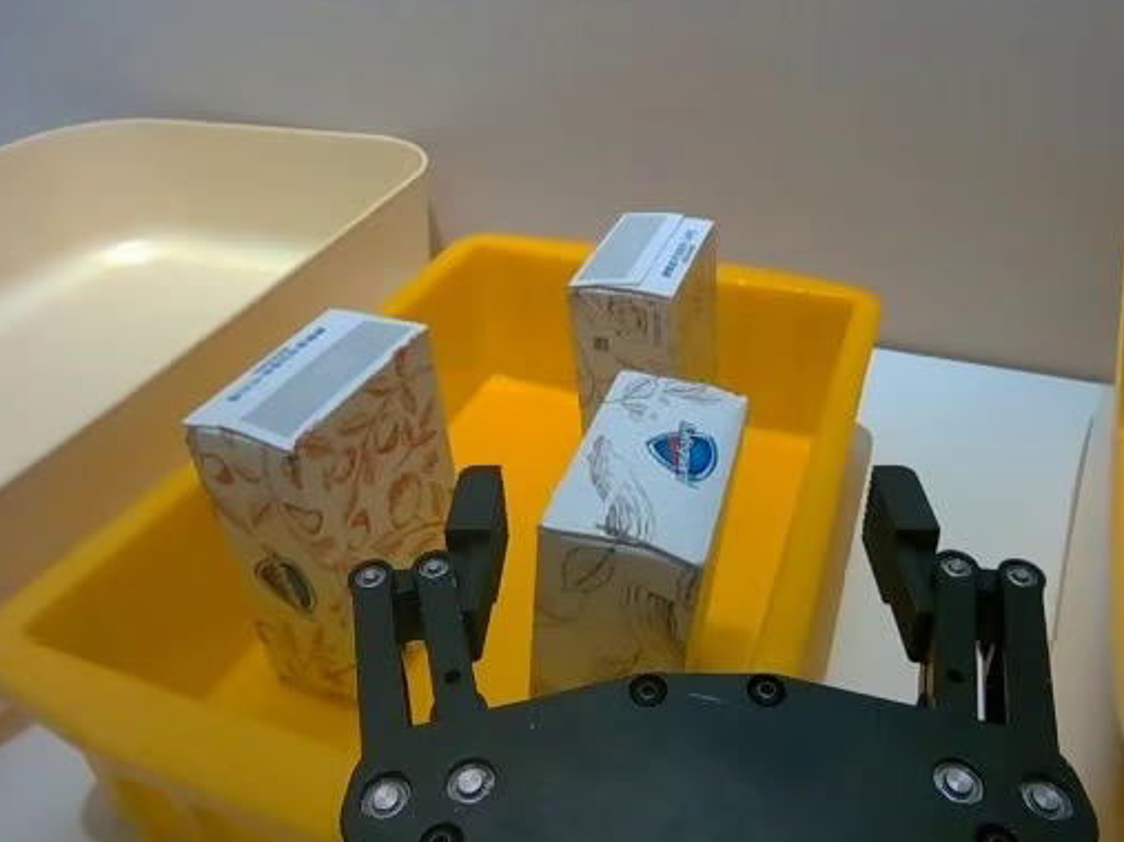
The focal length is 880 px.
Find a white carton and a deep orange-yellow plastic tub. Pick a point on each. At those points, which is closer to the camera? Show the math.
White carton: at (628, 530), depth ~ 17.5 cm
Deep orange-yellow plastic tub: at (127, 648), depth ~ 22.4 cm
Depths: 17.5 < 22.4
Closer to the camera: white carton
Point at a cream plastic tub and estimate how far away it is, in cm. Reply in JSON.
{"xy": [111, 264], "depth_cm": 51.7}
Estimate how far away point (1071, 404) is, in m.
0.389
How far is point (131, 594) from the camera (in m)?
0.224
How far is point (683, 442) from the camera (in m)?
0.199
